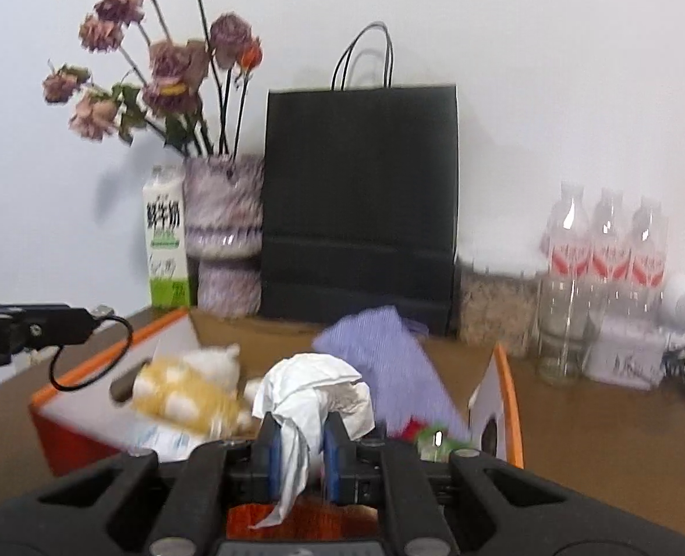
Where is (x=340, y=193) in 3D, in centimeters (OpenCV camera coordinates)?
(-0.1, -10.7, 54.0)

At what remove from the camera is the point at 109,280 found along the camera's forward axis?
0.848m

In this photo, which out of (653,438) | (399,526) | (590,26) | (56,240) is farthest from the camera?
(56,240)

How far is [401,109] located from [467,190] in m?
0.168

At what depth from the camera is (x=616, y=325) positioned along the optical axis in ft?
1.521

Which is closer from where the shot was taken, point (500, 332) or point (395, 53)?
point (500, 332)

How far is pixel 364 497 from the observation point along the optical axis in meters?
0.088

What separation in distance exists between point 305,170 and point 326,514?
44.4 cm

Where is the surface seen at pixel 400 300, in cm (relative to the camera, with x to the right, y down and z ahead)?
(7.2, 2.7, 54.1)

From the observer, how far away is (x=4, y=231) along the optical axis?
95.2cm

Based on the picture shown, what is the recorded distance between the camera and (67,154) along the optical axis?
0.809 metres

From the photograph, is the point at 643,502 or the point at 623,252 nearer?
the point at 643,502

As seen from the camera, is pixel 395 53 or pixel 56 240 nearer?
pixel 395 53

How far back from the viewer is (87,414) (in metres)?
0.291

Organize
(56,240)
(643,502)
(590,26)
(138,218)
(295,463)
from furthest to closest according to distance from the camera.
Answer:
(56,240) → (138,218) → (590,26) → (643,502) → (295,463)

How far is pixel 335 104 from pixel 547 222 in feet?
1.070

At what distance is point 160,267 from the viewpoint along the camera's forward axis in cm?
66.2

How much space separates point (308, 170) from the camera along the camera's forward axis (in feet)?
1.793

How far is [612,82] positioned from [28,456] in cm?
81.9

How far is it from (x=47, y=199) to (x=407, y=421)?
0.986 metres

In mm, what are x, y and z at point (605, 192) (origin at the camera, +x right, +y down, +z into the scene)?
(362, -124, 508)

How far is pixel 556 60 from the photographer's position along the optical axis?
505 millimetres

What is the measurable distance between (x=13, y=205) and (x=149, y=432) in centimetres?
103.5
